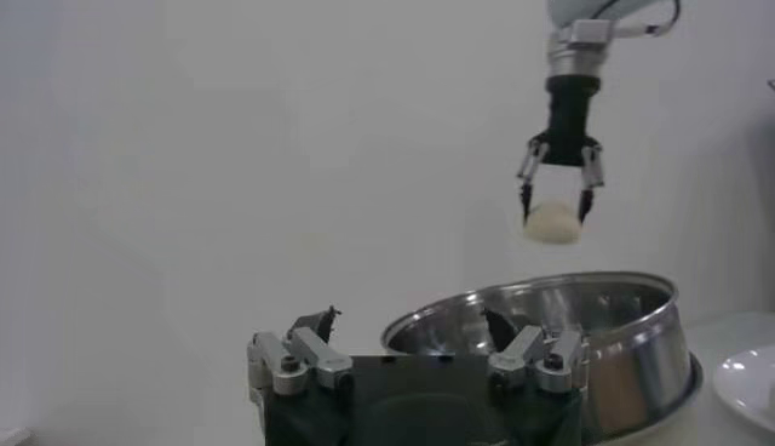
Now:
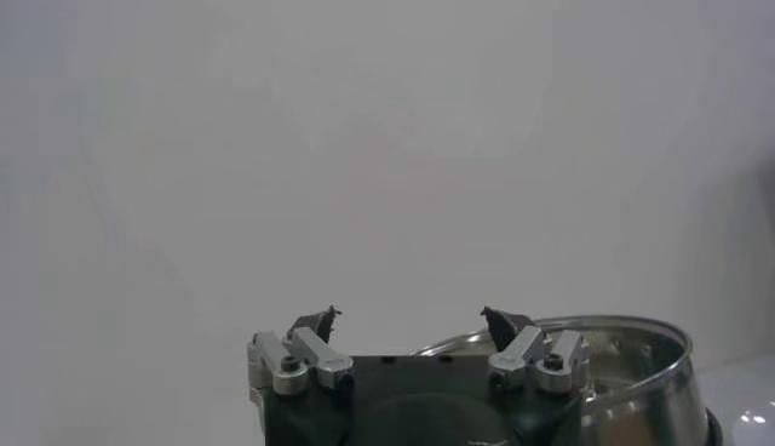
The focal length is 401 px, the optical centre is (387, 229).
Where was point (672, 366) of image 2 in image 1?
[657, 311]
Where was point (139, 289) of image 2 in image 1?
[140, 257]
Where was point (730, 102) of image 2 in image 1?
[728, 61]
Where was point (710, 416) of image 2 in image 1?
[692, 357]
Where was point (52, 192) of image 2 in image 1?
[46, 161]
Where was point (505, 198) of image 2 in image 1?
[500, 161]
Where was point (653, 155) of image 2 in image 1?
[648, 117]
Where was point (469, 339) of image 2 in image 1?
[465, 298]
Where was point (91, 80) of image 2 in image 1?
[77, 45]
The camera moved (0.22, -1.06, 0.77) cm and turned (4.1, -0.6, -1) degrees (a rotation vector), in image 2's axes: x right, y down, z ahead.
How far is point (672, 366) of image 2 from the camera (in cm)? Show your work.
Same point in image 1: (657, 311)
Lens distortion: small
Without the rotation = (657, 311) rotated by (-4.1, 0.6, 1) degrees = (666, 347)
Parallax in y = 347 − 366 = -19 px
Pixels from centre = 347 − 229 = 118 px
Depth = (focal length × move down − pixels from centre × move ahead) ÷ parallax = (401 × (-1.06) − 118 × 0.77) ÷ (-19) = (-425.06 − 90.86) ÷ (-19) = -515.92 ÷ (-19) = 27.2 cm
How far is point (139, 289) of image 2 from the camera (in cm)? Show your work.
Same point in image 1: (140, 257)
Lens distortion: small
Without the rotation = (140, 257) rotated by (-4.1, 0.6, 1) degrees = (143, 281)
Parallax in y = 281 − 289 = -8 px, too small to triangulate
Depth by eye ≈ 61.4 cm
